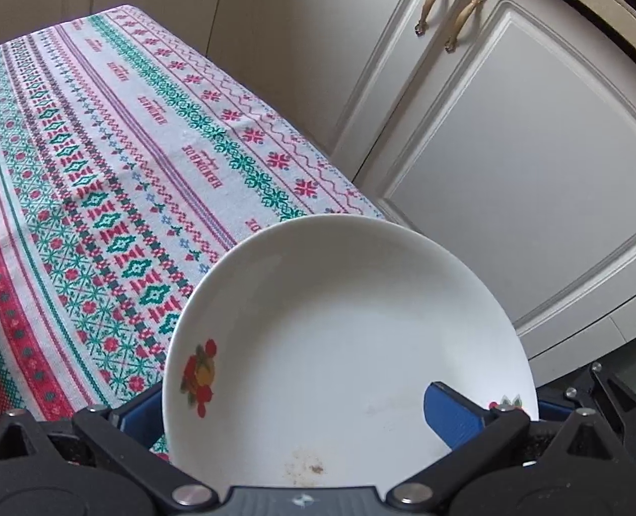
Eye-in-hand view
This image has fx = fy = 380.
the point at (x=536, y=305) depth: 0.687m
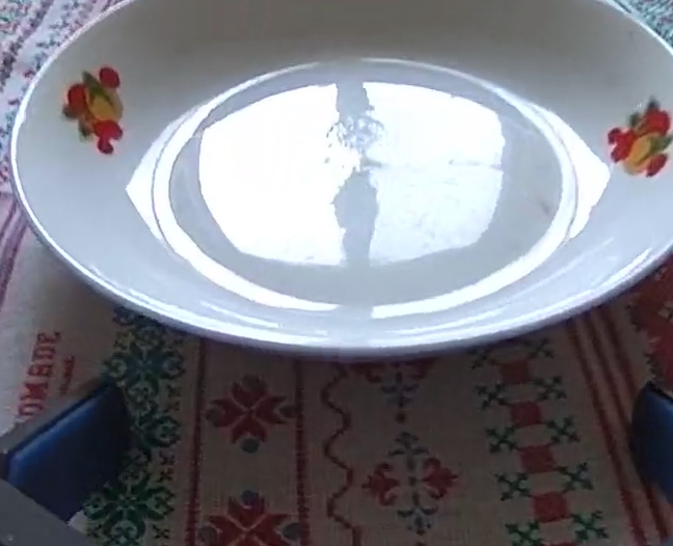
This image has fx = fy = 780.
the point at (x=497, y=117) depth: 0.231m
